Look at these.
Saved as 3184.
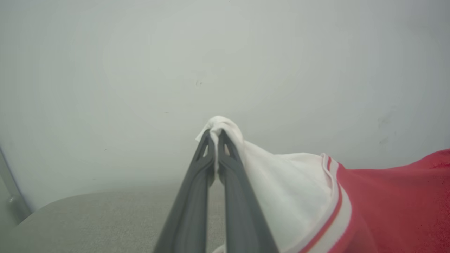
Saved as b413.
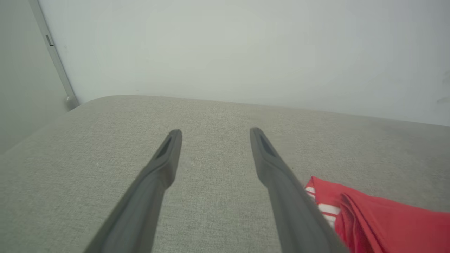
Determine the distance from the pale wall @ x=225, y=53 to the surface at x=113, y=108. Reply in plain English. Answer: Somewhere around 366 millimeters.
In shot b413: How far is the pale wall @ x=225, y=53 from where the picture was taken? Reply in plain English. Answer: Depth: 564 millimeters.
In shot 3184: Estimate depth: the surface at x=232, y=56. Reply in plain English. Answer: 535 millimeters.
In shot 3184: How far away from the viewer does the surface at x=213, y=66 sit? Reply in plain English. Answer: Somewhere near 536 millimeters.
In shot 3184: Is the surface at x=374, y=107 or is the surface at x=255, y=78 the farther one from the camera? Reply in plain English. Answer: The surface at x=374, y=107, it's more distant.
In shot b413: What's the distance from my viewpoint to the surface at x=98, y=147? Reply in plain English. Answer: Maybe 270 millimeters.
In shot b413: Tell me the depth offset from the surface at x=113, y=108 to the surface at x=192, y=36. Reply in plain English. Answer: My estimate is 156 millimeters.
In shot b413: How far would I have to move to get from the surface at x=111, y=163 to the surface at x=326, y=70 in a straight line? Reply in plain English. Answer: Looks like 635 millimeters.
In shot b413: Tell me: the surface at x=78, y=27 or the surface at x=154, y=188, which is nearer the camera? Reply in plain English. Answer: The surface at x=154, y=188, I think.
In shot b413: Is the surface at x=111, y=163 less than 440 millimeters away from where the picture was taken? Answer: yep
